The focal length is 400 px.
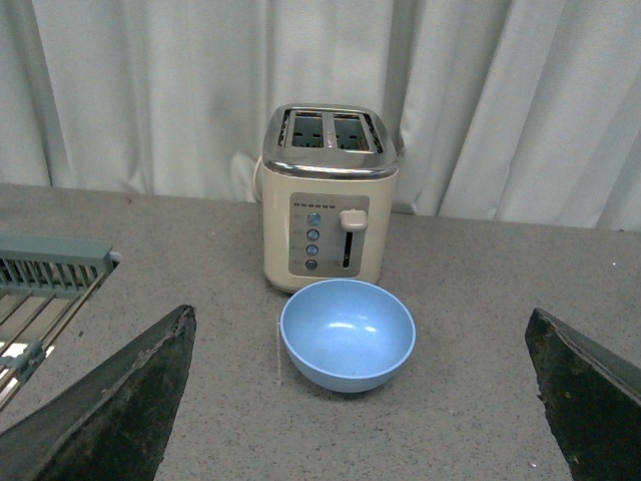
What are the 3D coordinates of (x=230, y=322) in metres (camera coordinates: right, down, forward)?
(-0.105, 0.089, 0.470)

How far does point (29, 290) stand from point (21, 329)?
0.12 m

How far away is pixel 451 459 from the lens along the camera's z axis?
13.71 inches

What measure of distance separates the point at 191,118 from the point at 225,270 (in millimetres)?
274

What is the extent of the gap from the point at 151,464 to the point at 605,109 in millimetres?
736

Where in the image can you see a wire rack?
[41,291]

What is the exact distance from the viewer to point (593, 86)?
0.58 meters

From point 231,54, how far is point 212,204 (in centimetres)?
24.9

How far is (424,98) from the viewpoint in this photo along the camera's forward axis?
58.0cm

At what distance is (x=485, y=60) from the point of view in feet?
1.91

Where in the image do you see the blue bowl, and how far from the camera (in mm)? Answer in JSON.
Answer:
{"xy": [347, 335], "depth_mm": 454}

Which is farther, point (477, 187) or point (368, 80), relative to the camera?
point (477, 187)

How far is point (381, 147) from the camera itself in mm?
470

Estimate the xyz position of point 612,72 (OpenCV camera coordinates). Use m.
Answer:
(0.419, -0.249, 0.568)

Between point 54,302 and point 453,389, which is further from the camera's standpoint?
point 54,302

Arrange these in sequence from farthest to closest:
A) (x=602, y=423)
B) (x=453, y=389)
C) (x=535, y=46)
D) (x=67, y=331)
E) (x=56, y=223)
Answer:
1. (x=56, y=223)
2. (x=535, y=46)
3. (x=67, y=331)
4. (x=453, y=389)
5. (x=602, y=423)

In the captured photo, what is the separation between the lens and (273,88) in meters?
0.61

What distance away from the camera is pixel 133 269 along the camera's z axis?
1.794ft

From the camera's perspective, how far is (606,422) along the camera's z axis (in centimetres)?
7.4
